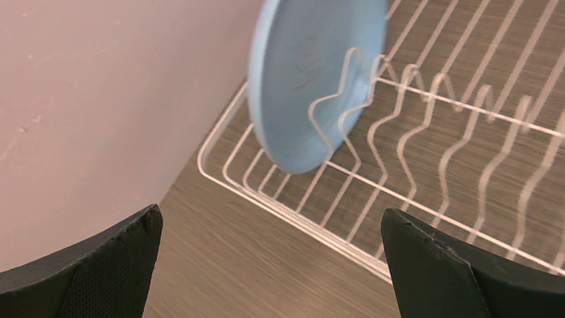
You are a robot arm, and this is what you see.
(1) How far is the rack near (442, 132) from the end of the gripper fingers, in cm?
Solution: Distance from the fingertips to the rack near (442, 132): 28 cm.
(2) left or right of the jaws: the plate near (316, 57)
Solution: Relative to my fingers, the plate near (316, 57) is on my right.
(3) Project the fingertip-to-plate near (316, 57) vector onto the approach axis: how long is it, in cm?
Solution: To be level with the plate near (316, 57), the gripper must still advance 21 cm.
